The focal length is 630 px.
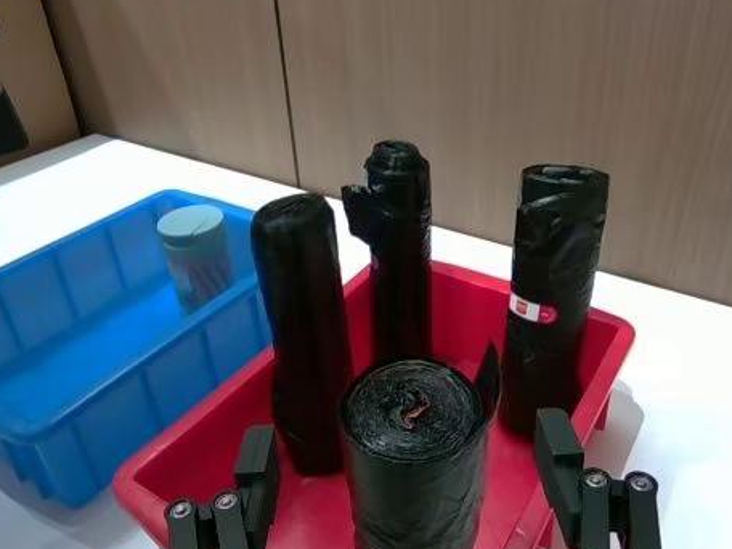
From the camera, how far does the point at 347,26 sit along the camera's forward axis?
0.57 meters

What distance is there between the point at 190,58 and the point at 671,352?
1.911 feet

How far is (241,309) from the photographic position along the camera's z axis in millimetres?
428

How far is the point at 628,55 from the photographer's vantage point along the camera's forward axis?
44.2 cm

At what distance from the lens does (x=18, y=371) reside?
1.528 feet

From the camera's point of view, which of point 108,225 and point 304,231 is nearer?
point 304,231

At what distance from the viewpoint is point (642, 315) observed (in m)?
0.49

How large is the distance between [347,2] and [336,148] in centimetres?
14.9

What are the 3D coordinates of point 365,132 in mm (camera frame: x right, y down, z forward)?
(-1, -141, 620)

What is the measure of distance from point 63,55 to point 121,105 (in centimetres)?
10.9

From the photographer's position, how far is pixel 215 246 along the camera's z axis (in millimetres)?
473

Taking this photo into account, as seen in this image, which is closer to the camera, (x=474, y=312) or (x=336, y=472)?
(x=336, y=472)

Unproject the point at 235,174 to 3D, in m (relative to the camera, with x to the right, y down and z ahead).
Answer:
(-0.155, -0.120, 0.755)

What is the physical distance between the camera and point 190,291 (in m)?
0.48

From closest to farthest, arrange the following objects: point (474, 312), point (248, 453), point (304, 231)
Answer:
point (248, 453)
point (304, 231)
point (474, 312)

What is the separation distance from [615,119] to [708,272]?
0.14 m

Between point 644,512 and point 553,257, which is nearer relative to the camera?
point 644,512

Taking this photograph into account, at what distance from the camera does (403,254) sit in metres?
0.38

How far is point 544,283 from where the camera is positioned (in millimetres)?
330

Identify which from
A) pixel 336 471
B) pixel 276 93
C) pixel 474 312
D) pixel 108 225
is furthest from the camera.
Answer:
pixel 276 93

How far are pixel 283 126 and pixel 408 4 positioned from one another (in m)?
0.21

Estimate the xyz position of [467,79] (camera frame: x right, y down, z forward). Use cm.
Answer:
(8.7, -16.6, 52.6)

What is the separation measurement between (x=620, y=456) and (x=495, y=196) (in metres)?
0.27
